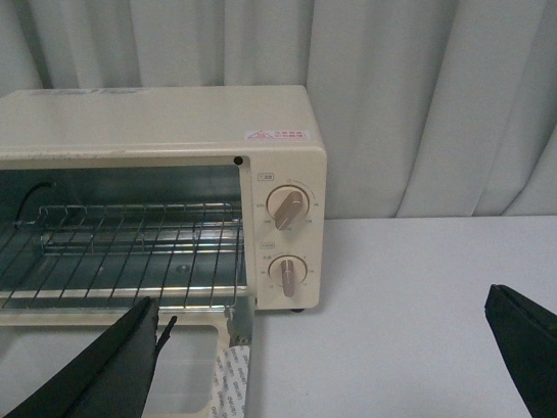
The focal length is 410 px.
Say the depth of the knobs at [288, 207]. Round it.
It's 34cm away.
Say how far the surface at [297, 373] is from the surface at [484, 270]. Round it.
approx 29cm
